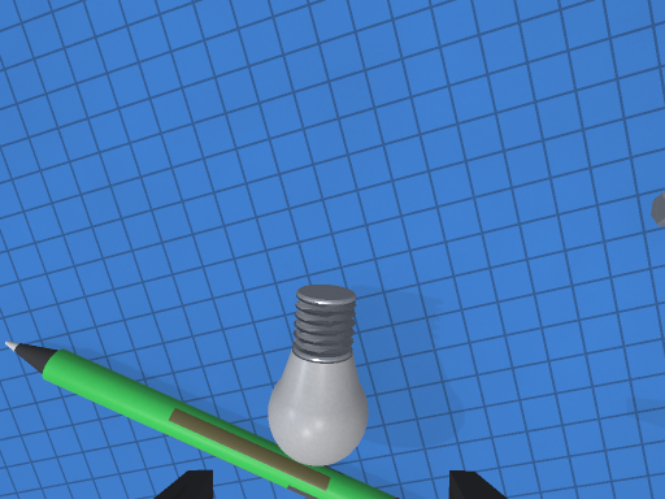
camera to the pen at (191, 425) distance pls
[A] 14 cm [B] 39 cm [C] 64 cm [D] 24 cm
[A]
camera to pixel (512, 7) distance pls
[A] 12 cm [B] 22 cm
[A]
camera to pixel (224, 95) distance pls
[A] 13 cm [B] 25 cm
[A]
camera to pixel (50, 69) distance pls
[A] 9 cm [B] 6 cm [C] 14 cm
[C]
